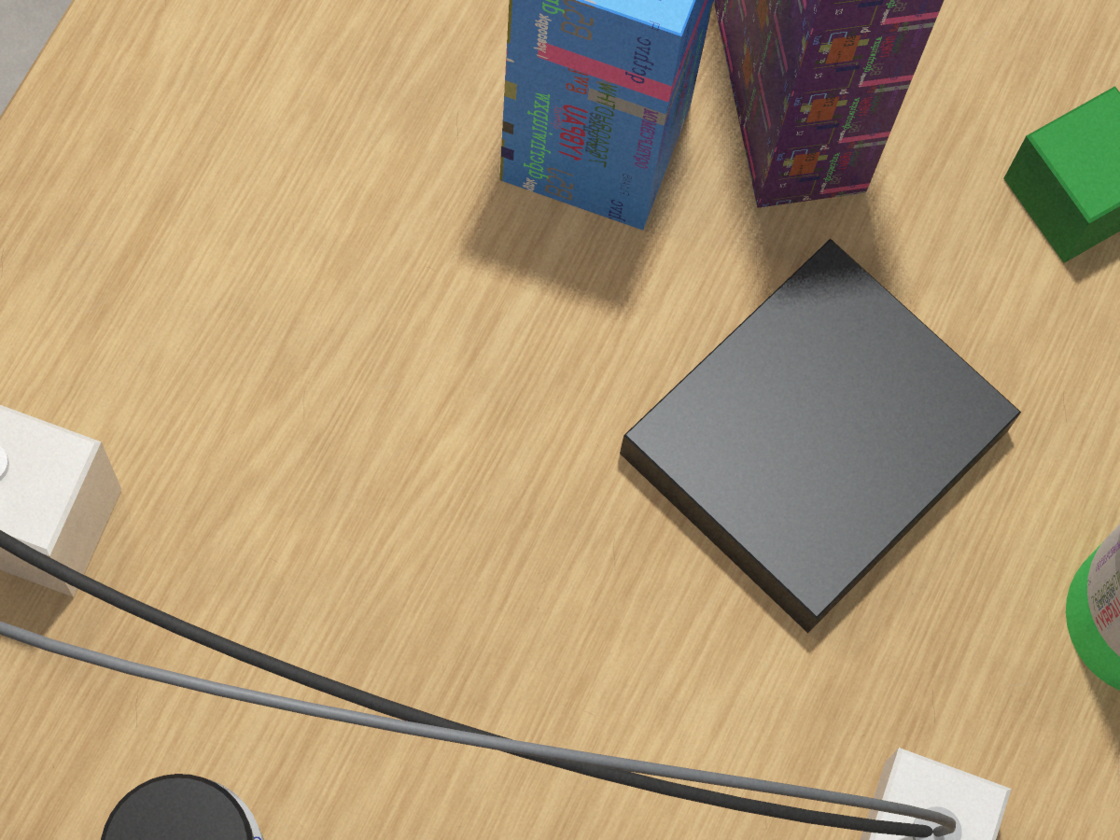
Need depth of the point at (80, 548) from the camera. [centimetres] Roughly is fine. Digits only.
108
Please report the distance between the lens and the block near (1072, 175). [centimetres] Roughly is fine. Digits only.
113
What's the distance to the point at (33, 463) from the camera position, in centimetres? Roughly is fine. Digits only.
104
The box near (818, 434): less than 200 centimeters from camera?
Yep.
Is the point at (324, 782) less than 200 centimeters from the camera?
Yep.
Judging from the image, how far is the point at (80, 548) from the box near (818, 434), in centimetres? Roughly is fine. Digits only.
34
